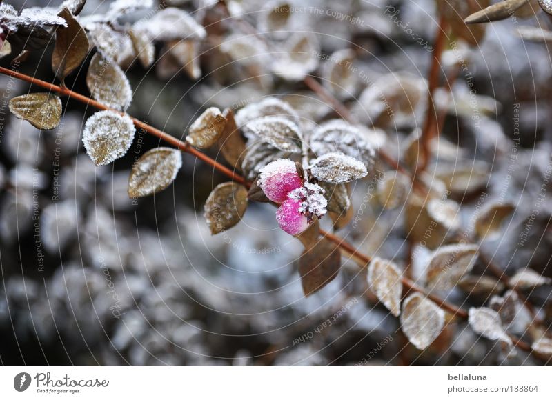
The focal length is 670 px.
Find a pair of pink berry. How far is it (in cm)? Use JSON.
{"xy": [286, 195], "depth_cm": 16.1}
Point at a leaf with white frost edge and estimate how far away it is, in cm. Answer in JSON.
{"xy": [337, 168], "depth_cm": 15.8}
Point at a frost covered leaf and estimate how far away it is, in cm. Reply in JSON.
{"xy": [69, 46], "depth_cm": 15.9}
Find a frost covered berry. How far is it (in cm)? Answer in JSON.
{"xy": [301, 208], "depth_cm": 15.9}
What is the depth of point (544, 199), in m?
0.254
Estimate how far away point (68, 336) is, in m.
0.256
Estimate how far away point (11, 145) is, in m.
0.253
